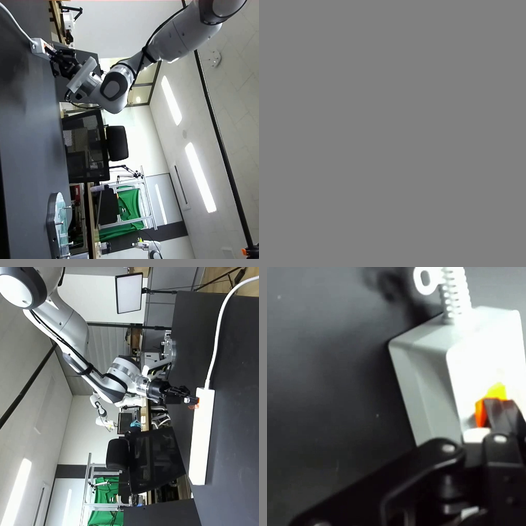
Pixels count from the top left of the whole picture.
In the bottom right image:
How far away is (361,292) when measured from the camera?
0.158 m

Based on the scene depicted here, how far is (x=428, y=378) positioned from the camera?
0.158 meters

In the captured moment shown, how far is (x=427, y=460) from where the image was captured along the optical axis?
11.4cm

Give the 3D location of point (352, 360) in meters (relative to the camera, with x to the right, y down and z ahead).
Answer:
(-0.018, -0.015, 0.163)

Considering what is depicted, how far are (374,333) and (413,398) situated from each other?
0.034m

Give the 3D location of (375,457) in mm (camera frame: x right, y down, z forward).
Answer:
(-10, 29, 182)

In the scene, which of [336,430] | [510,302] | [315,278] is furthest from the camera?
[510,302]

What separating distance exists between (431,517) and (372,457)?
0.063m

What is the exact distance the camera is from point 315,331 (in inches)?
5.90

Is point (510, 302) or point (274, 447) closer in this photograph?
point (274, 447)

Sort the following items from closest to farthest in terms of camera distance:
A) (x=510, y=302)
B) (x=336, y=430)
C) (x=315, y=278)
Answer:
1. (x=315, y=278)
2. (x=336, y=430)
3. (x=510, y=302)

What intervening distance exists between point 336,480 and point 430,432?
46 mm

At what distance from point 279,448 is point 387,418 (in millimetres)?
51

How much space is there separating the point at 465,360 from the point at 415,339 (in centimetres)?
2.4

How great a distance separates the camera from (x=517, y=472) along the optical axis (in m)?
0.099

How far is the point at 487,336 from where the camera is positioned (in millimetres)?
157

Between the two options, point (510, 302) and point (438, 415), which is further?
point (510, 302)

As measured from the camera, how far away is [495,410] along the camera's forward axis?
0.495ft

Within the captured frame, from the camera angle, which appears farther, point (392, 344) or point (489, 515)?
point (392, 344)

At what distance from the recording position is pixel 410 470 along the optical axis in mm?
109

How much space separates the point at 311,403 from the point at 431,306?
7.5 centimetres

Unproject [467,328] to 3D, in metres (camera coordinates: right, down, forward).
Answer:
(0.031, -0.029, 0.160)

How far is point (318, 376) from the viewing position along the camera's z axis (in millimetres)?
155
